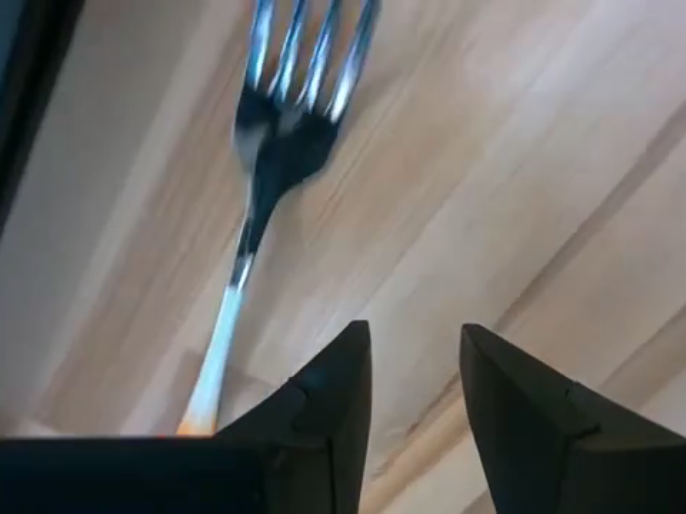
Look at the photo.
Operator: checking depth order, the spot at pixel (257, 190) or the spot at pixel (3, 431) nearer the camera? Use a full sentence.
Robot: Comparing the spot at pixel (257, 190) and the spot at pixel (3, 431), the smaller distance from the camera belongs to the spot at pixel (257, 190).
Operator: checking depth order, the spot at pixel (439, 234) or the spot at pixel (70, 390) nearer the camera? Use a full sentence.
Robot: Comparing the spot at pixel (439, 234) and the spot at pixel (70, 390), the smaller distance from the camera belongs to the spot at pixel (439, 234).
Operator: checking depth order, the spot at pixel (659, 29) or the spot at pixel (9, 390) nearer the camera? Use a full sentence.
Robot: Comparing the spot at pixel (659, 29) and the spot at pixel (9, 390), the smaller distance from the camera belongs to the spot at pixel (659, 29).
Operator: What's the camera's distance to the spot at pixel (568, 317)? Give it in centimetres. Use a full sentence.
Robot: In this image, the depth of the spot at pixel (568, 317) is roughly 14 centimeters.
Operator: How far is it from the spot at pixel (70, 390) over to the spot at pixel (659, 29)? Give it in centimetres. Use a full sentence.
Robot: The distance separating the spot at pixel (70, 390) and the spot at pixel (659, 29) is roughly 20 centimeters.
